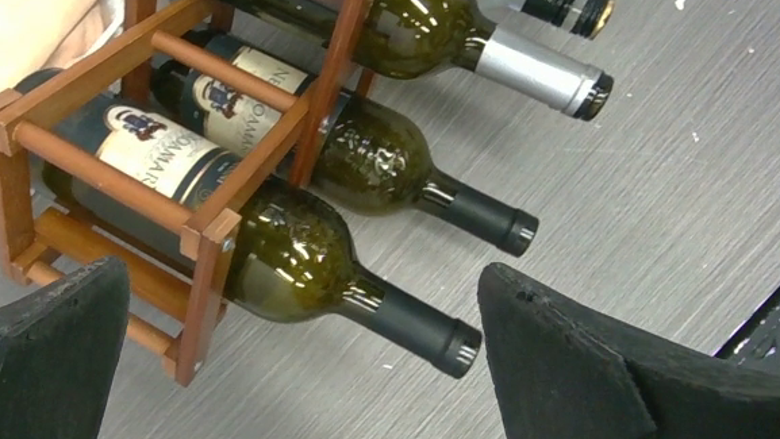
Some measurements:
Express, in the camera's frame, the shift needed to bring the green bottle near x=300, y=280 to the location of the wine bottle near x=376, y=174: left/right, up/down, forward/back.
=> right: 4.7 cm, then up: 5.8 cm, then forward: 6.4 cm
Should the wine bottle near x=376, y=174 go down or up in the frame in order to reach the wine rack near x=38, y=243?
=> down
From the camera's view, to reach the wine bottle near x=376, y=174, which way must the wine rack near x=38, y=243 travel horizontally?
=> right
